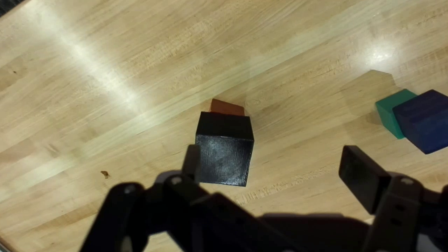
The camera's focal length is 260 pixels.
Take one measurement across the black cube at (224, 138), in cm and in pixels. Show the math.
Actual span ≈ 8.8 cm
Opposite edges: (220, 183), (227, 114)
Span in the image = √((227 - 220)² + (183 - 114)²) = 69 px
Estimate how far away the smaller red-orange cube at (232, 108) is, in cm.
38.3
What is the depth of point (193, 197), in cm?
10.0
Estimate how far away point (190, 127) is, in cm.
41.4
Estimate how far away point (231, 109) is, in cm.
37.3
